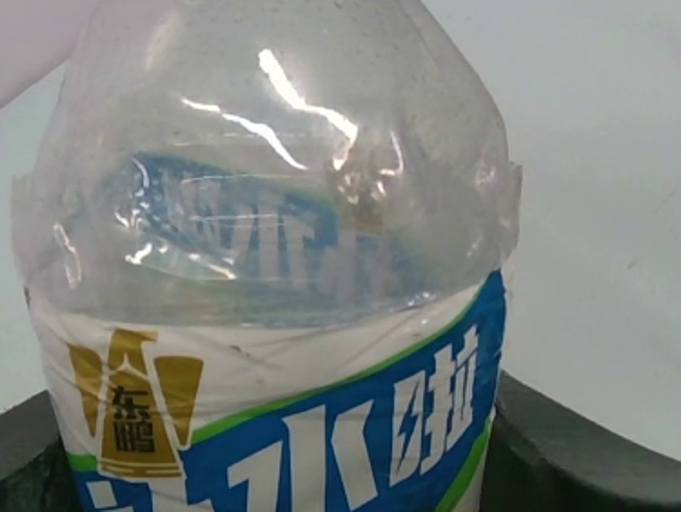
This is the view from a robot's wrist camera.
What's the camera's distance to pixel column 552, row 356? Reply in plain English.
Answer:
Pixel column 552, row 356 sits 45.6 centimeters from the camera.
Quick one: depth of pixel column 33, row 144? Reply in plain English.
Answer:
From the lens, pixel column 33, row 144 is about 65.4 centimeters away.
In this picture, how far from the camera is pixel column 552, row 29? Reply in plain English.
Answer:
The distance from the camera to pixel column 552, row 29 comes out to 61.1 centimeters.
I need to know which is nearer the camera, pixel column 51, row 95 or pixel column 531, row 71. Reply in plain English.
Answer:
In the depth comparison of pixel column 51, row 95 and pixel column 531, row 71, the closer one is pixel column 531, row 71.
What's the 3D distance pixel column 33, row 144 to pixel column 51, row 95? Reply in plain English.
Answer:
The 3D distance between pixel column 33, row 144 and pixel column 51, row 95 comes to 6.3 centimeters.
